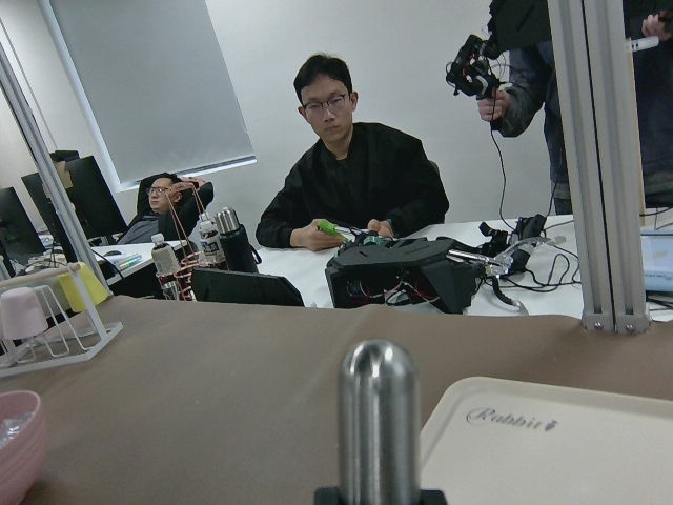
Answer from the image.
Answer this for the image: pixel [245, 242] closer to the camera than pixel [486, 245]? (yes/no)
No.
Answer this for the image: pixel [290, 227] closer to the camera than pixel [378, 37]? (yes/no)
Yes.
Answer this for the image: pixel [633, 391] closer to the camera than pixel [605, 269]? (yes/no)
Yes.
camera to pixel [26, 468] distance pls
About 54.4 cm.
Estimate how far pixel [605, 269] lies from pixel [486, 245] in the physical scene.
That's roughly 52.3 cm.
Any idea how far pixel [26, 468] is from pixel [633, 391]?
About 65.4 cm apart.
